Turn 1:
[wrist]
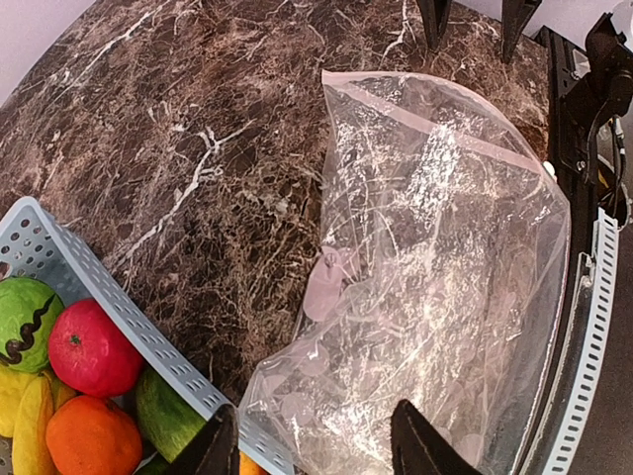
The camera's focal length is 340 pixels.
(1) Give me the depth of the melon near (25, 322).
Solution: 18.3 centimeters
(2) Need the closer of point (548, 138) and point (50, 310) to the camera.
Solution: Point (50, 310)
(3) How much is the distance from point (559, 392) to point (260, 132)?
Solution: 38.5 centimeters
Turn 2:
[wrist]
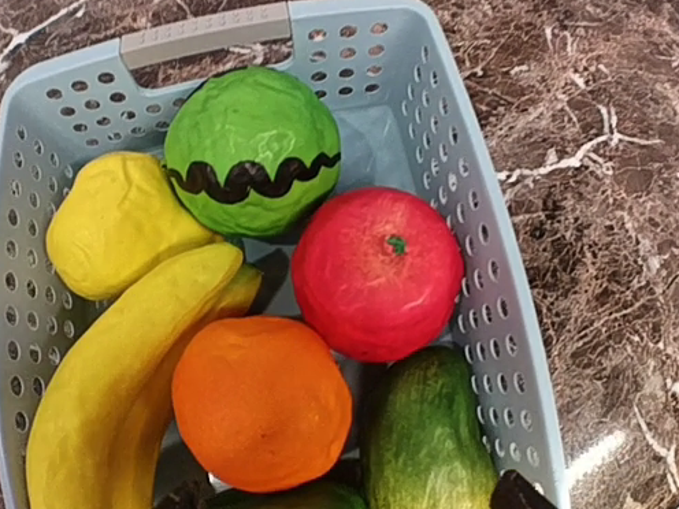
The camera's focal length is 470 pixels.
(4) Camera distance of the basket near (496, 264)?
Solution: 17.6 centimeters
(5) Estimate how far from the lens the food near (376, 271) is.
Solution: 17.4 centimeters
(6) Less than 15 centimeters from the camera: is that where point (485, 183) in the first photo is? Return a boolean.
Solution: False
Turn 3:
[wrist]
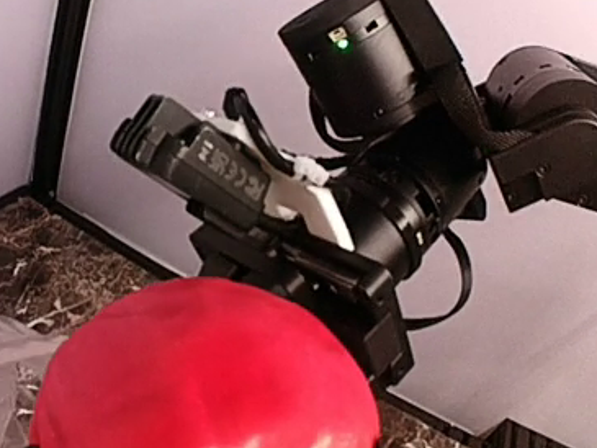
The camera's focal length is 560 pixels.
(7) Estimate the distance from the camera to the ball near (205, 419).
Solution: 7.9 centimeters
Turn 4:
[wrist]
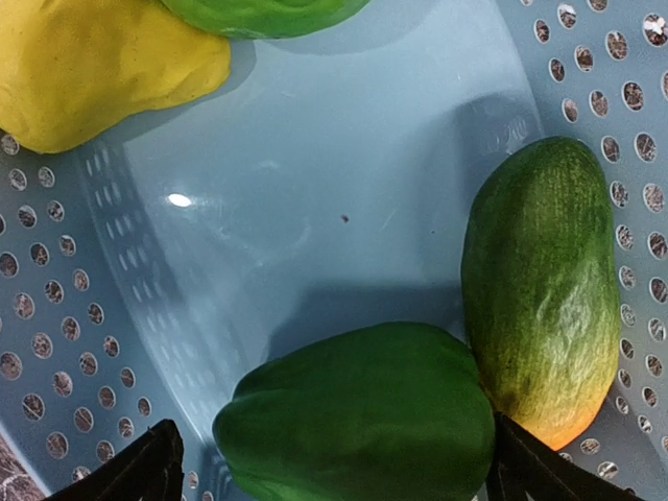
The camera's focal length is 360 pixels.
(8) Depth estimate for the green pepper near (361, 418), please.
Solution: 8.1 centimeters
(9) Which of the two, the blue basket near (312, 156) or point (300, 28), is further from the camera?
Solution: The blue basket near (312, 156)
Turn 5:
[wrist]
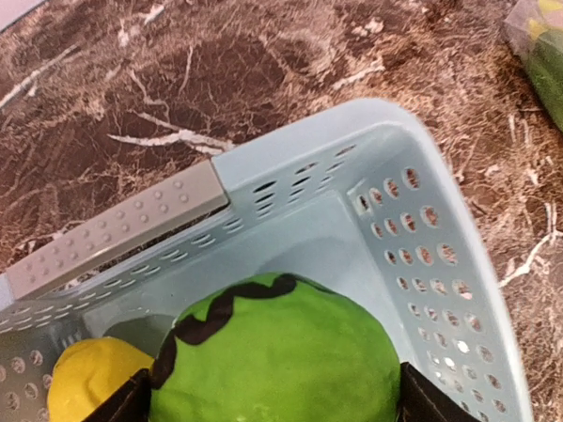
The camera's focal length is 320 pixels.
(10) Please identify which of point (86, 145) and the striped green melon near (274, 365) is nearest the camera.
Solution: The striped green melon near (274, 365)
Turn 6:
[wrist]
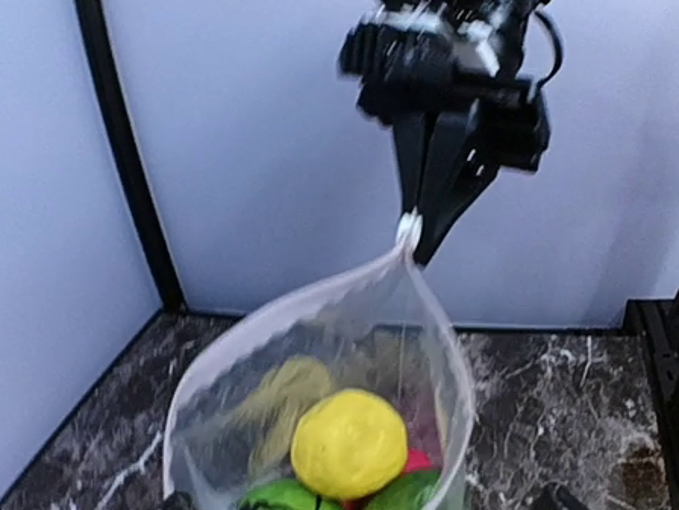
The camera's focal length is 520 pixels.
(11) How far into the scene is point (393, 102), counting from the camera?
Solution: 26.5 centimeters
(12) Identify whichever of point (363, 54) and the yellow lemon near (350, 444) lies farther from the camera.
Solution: The yellow lemon near (350, 444)
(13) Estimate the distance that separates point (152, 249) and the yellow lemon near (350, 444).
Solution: 62.0 centimeters
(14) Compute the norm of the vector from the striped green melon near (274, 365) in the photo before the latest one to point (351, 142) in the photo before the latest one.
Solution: 6.7 centimeters
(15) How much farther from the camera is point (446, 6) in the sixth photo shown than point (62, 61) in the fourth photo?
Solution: 20.8 centimeters
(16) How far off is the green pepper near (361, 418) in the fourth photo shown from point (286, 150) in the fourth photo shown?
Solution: 9.3 centimeters
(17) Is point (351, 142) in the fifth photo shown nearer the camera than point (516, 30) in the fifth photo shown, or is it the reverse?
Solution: Point (351, 142) in the fifth photo shown
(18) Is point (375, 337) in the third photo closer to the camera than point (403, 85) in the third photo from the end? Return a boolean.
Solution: False
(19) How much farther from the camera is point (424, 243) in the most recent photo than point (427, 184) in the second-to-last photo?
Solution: 16.8 centimeters
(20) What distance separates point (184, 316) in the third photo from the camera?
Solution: 9.5 centimeters
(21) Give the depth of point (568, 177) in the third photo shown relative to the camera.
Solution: 23.2 centimeters
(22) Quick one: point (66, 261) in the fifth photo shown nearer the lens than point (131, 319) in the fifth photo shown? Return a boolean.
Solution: True
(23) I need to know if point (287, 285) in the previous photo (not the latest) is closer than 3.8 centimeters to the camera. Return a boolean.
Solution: False
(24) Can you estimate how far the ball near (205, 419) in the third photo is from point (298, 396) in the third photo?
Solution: 1.6 centimeters
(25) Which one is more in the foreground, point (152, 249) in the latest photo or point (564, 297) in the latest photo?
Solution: Point (564, 297) in the latest photo
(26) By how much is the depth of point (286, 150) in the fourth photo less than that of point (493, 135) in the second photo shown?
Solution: 14.5 centimeters
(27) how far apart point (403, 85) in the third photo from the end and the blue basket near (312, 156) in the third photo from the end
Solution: 4.3 centimeters
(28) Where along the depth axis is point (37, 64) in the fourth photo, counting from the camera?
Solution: 6.7 centimeters
